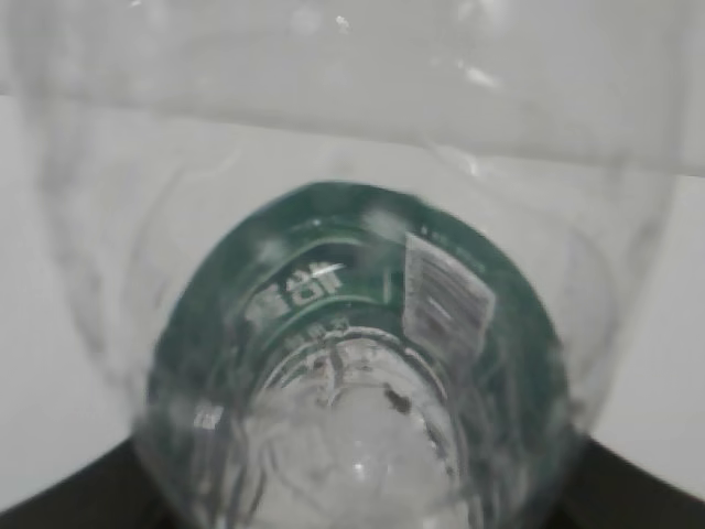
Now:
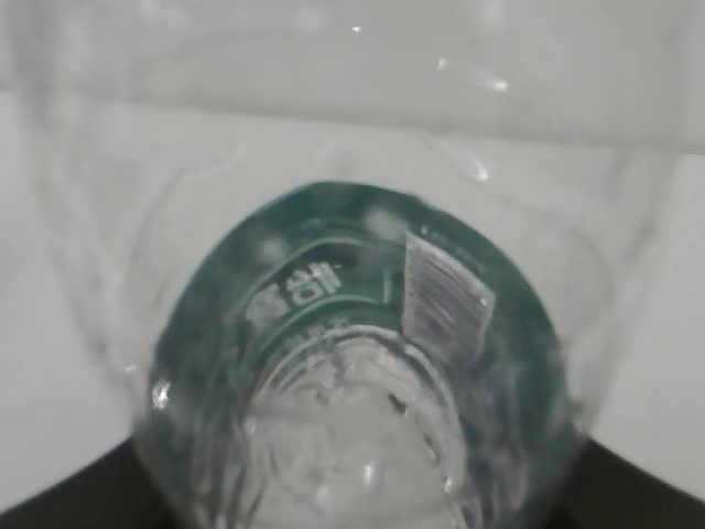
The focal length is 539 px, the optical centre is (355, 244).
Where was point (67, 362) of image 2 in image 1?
[47, 358]
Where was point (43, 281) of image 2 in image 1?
[18, 282]
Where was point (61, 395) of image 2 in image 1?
[43, 388]
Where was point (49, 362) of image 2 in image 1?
[29, 358]
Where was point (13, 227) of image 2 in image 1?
out of view
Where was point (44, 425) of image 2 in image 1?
[29, 416]
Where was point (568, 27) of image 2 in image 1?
[503, 55]
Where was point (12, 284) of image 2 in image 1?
out of view
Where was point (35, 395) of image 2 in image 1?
[19, 388]
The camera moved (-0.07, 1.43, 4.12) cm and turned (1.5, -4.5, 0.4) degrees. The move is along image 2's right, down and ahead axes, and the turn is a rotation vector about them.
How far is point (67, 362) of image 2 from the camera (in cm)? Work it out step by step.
Same point in image 1: (47, 358)
Lens distortion: small
Without the rotation = (47, 358) rotated by (-1.5, 4.5, -0.4) degrees = (100, 370)
Parallax in x = 100 - 67 = 33 px
Pixels from centre = 100 - 355 = -255 px
Depth = (focal length * move right - pixels from centre * move ahead) / parallax = (539 * (-0.07) - (-255) * 4.12) / 33 = (-37.73 - (-1050.6)) / 33 = 1012.87 / 33 = 30.7 cm
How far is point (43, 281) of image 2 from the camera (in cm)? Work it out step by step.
Same point in image 1: (18, 282)
Lens distortion: small
Without the rotation = (18, 282) rotated by (-1.5, 4.5, -0.4) degrees = (74, 296)
Parallax in x = 74 - 43 = 31 px
Pixels from centre = 74 - 355 = -281 px
Depth = (focal length * move right - pixels from centre * move ahead) / parallax = (539 * (-0.07) - (-281) * 4.12) / 31 = (-37.73 - (-1157.72)) / 31 = 1119.99 / 31 = 36.1 cm
